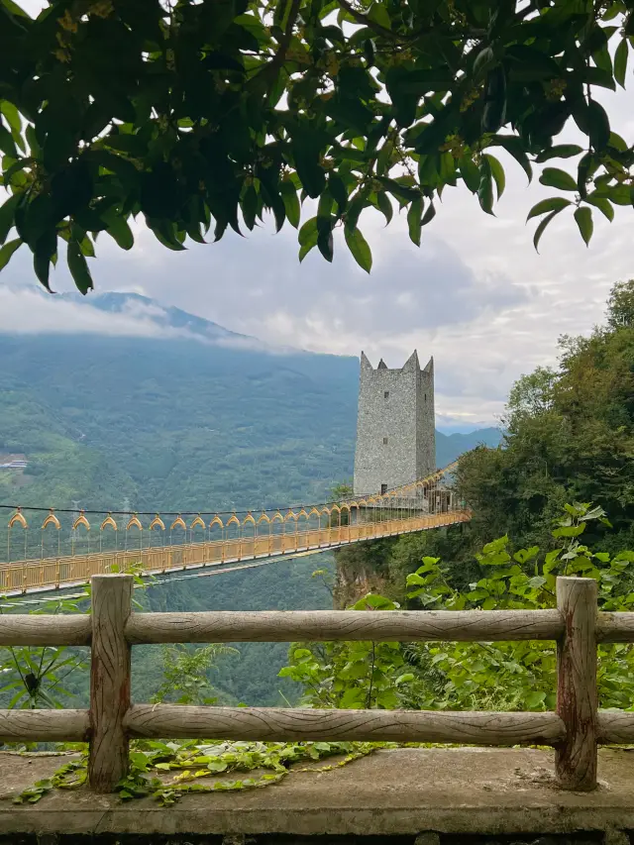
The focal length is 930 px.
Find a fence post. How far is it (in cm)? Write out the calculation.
Location: (108, 680)
Edge pixels: (106, 791), (112, 575)
Span in pixels = √((112 − 106)² + (791 − 575)²) = 216 px
Physical span ≈ 110.0 cm
Depth = focal length × physical span ÷ span in pixels = 930 × 110.0 ÷ 216 = 473.6 cm
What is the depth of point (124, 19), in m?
3.527
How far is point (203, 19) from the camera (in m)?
3.628
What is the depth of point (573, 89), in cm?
385.1
